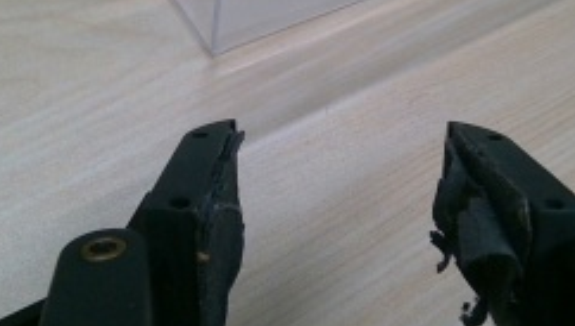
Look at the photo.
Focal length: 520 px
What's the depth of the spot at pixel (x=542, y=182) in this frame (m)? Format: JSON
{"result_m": 0.077}
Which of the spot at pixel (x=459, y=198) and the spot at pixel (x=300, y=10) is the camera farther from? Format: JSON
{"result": "spot at pixel (x=300, y=10)"}
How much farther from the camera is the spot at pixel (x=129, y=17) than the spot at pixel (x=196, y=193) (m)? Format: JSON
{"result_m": 0.091}
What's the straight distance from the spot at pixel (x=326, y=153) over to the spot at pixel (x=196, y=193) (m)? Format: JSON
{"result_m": 0.082}
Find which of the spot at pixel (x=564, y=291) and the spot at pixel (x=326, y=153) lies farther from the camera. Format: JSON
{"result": "spot at pixel (x=326, y=153)"}
